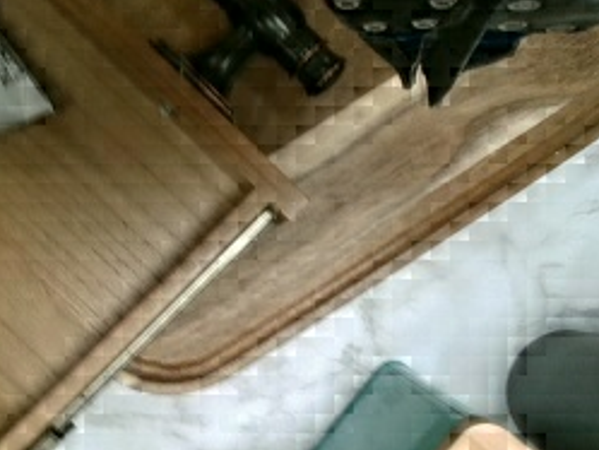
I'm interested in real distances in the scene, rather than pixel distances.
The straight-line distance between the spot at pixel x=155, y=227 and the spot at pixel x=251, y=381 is 10.5 cm.
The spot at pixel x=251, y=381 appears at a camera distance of 41.5 cm.
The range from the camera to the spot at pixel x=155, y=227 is 37.8 cm.
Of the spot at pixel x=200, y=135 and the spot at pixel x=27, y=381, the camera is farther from the spot at pixel x=27, y=381.
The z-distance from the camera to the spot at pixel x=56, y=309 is 37.3 cm.
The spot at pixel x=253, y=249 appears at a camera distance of 39.6 cm.
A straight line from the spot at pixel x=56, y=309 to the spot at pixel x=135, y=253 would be 4.8 cm long.
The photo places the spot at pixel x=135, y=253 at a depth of 37.6 cm.
